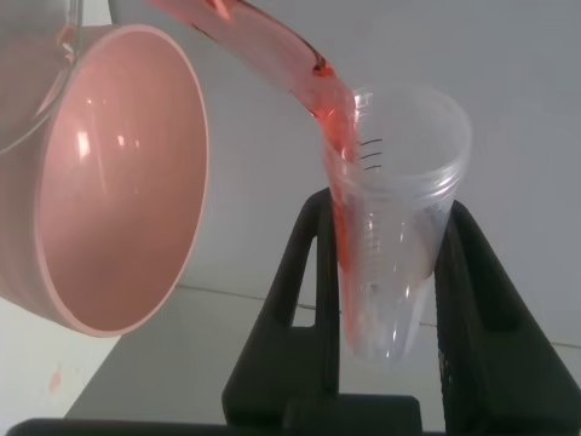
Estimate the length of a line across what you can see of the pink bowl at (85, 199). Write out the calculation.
Physical size ≈ 14.2 cm
Opposite edges: (10, 300), (196, 80)
Size in pixels = √((196 − 10)² + (300 − 80)²) = 288 px
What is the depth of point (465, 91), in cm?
26.5
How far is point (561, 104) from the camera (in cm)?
26.5
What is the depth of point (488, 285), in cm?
8.8
